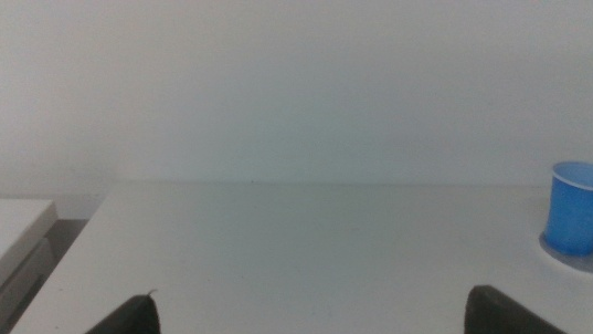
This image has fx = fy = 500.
Does the cup at x=583, y=210 lie closer than 40 in to the tips of the claw?
1. No
2. Yes
=> 2.
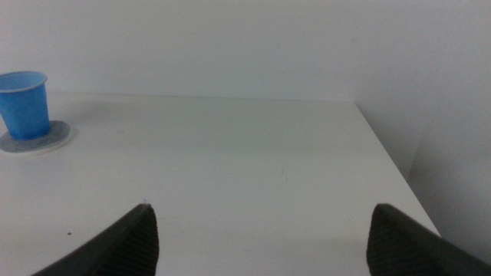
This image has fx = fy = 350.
Does the cup at x=24, y=106 lie closer than 7.1 in to the tips of the claw?
1. No
2. Yes
=> 1.
